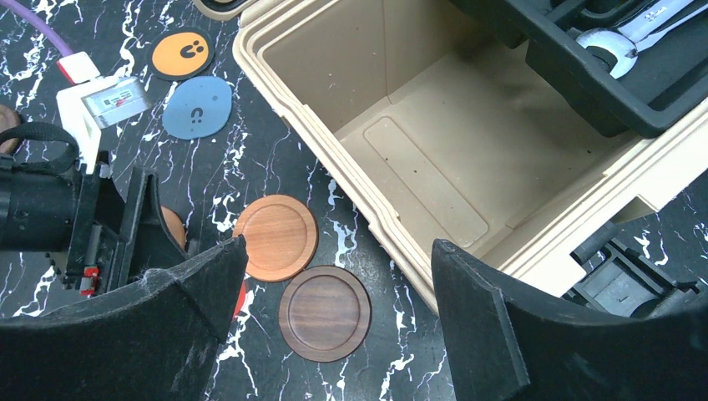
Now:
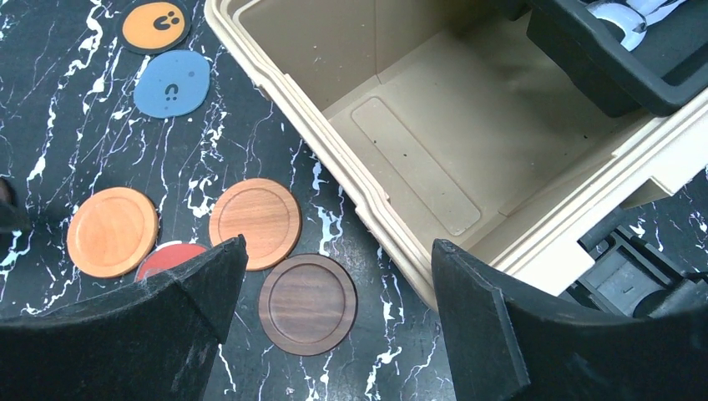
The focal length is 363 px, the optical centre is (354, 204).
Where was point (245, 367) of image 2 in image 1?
[266, 372]
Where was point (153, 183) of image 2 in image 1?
[180, 200]
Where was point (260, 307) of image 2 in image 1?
[280, 316]
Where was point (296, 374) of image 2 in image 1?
[314, 380]
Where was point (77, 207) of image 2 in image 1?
hidden
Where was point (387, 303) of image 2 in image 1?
[400, 312]
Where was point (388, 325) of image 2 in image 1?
[401, 333]
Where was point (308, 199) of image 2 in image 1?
[324, 214]
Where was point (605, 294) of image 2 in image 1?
[602, 303]
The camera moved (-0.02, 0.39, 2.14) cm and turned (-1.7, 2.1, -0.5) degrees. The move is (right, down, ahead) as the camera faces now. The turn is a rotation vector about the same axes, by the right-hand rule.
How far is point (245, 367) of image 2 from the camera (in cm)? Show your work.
Match in image 1: (266, 372)
Lens distortion: small
Corrected for the turn = (266, 372) rotated by (1.7, -2.1, 0.5) degrees = (252, 360)
Shift in x = 252 - 245 = 7 px, too small to triangulate
Depth by eye ~ 31.9 cm
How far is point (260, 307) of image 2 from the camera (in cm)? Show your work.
Match in image 1: (280, 316)
Lens distortion: small
Corrected for the turn = (280, 316) rotated by (1.7, -2.1, 0.5) degrees = (266, 304)
Shift in x = 266 - 260 = 6 px, too small to triangulate
Depth by eye ~ 32.5 cm
